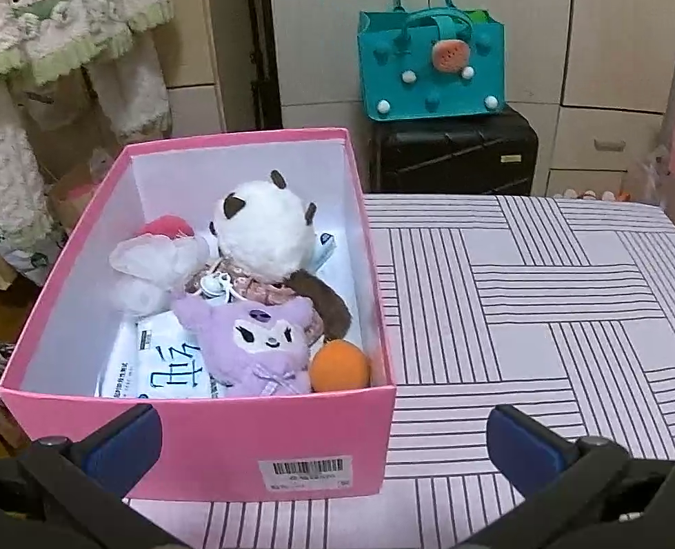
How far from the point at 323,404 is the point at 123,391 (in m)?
0.202

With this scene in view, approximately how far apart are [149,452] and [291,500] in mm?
191

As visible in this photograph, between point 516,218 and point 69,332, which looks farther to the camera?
point 516,218

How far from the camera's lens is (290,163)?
1.521 feet

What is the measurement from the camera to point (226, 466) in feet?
0.867

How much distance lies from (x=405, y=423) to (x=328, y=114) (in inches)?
39.19

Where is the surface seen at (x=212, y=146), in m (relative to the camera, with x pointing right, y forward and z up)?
(-0.113, 0.449, 0.117)

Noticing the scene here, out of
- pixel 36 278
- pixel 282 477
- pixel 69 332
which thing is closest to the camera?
pixel 282 477

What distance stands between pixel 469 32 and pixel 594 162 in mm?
626

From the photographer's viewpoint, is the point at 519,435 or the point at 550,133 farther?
the point at 550,133

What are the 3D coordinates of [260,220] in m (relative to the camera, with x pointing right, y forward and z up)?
(-0.059, 0.391, 0.042)

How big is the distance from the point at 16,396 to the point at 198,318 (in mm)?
131

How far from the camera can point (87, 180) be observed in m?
1.136

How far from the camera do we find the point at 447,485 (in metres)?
0.302

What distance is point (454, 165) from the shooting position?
104.7 centimetres

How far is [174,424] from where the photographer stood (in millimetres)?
236

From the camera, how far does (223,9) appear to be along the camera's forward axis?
1.190m

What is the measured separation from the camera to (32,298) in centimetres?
143.6

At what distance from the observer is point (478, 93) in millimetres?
1003

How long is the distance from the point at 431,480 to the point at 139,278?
0.869 feet

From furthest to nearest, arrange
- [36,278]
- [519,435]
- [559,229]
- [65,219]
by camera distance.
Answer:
[36,278] → [65,219] → [559,229] → [519,435]

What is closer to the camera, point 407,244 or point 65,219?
point 407,244

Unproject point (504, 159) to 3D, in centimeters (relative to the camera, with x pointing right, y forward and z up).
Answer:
(35.6, 104.3, 24.5)
